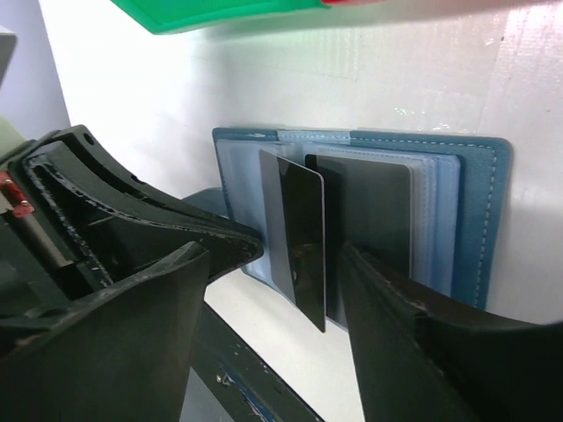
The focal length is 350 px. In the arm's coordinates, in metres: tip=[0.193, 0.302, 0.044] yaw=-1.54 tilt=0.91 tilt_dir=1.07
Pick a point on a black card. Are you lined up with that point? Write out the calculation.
Black card: at (302, 189)
Where the gripper would land if lowered vertically: (310, 233)
Gap right in the picture ≈ -0.006 m
Gap up in the picture ≈ 0.021 m
Picture right, in the arm's axes = (cos(yaw), sin(yaw)) = (cos(-1.54), sin(-1.54)) = (0.031, -1.000)
Picture up, in the arm's axes = (-sin(yaw), cos(yaw)) = (1.000, 0.031)
Move = gap right × picture right + gap up × picture up = -0.006 × (0.031, -1.000) + 0.021 × (1.000, 0.031) = (0.021, 0.007) m
Target = tip + move = (0.193, 0.302) + (0.021, 0.007) = (0.214, 0.309) m
Length of the move = √(0.021² + 0.007²) = 0.022 m
Lined up (within 0.02 m)? 0.022 ≥ 0.02, so no
